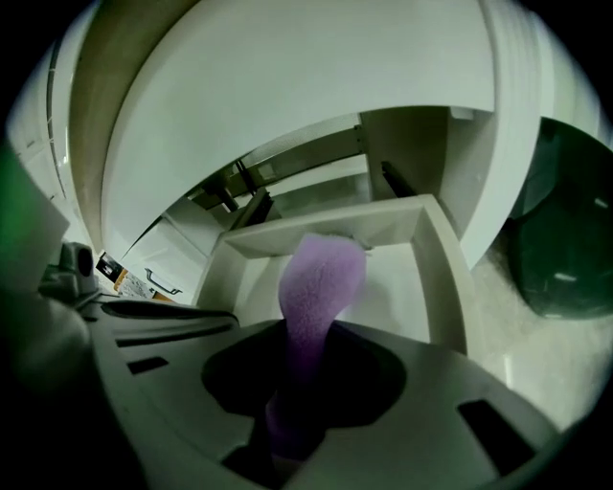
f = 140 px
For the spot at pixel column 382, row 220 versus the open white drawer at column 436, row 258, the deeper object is the spot at pixel column 382, row 220.
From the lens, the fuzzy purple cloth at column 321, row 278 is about 4 in away.
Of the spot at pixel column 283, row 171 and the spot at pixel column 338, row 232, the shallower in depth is the spot at pixel column 338, row 232.
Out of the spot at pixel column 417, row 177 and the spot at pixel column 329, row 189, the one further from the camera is the spot at pixel column 329, row 189.
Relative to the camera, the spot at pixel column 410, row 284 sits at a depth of 5 in.
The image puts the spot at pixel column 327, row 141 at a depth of 15 in.
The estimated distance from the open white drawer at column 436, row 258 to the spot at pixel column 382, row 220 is 2 in.
